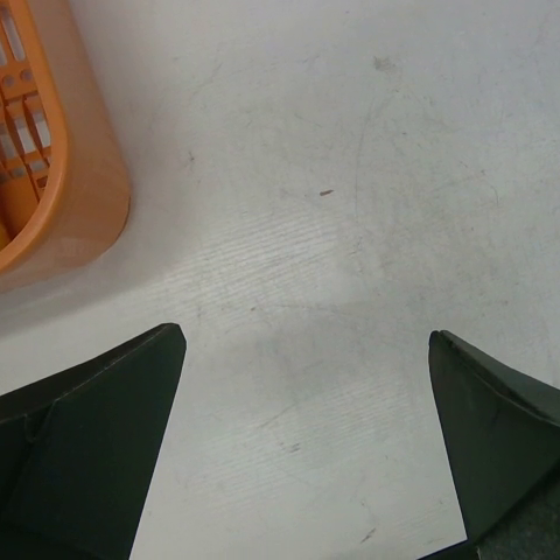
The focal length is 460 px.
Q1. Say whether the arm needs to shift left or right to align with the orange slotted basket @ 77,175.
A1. From what I can see, left.

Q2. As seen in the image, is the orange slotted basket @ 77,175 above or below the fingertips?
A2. The orange slotted basket @ 77,175 appears above the fingertips in the image.

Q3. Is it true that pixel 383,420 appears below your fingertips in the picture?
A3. Yes.

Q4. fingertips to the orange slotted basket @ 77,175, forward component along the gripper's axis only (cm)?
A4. About 13.1 cm, forward only.

